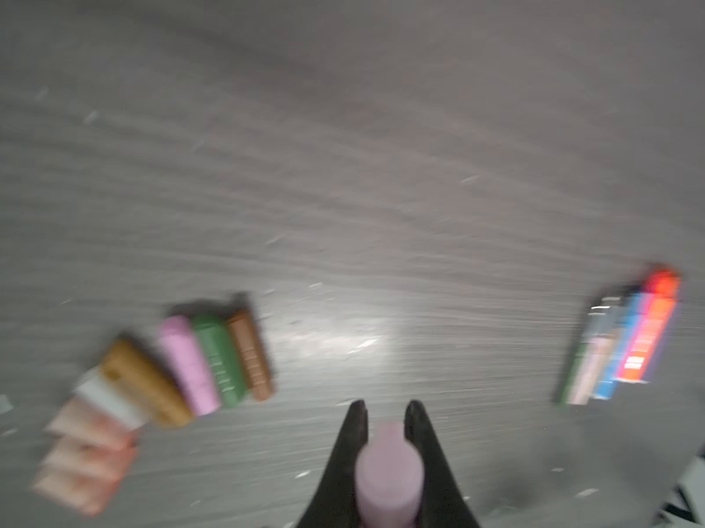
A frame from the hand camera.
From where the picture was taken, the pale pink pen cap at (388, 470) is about 0.06 m away.
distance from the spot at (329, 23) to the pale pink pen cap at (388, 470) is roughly 0.16 m
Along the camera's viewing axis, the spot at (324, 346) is 0.20 m out.
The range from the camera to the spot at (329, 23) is 0.13 m.
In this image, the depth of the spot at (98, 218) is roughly 0.15 m.
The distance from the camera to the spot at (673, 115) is 0.19 m.
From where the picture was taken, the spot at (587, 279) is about 0.24 m away.
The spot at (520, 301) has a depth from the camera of 0.23 m.
